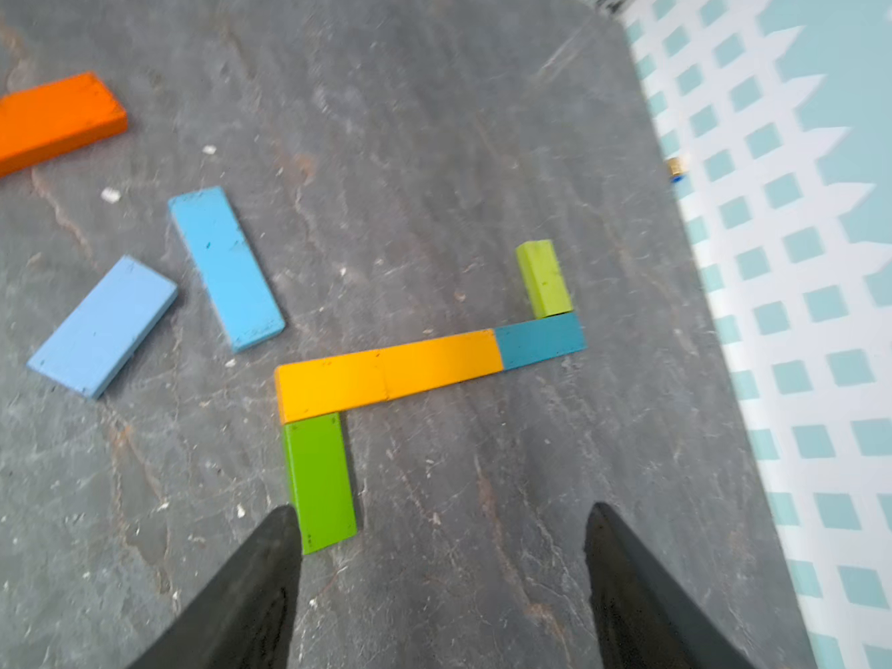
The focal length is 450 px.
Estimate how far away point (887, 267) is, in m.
0.423
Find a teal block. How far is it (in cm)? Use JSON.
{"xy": [539, 339], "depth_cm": 34.8}
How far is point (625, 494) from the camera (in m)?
0.361
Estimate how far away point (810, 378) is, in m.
0.470
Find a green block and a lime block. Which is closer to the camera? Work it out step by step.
Green block: at (318, 481), depth ~ 23.9 cm
Lime block: at (543, 279), depth ~ 37.3 cm
Compare the depths: 23.9 < 37.3
Closer: green block
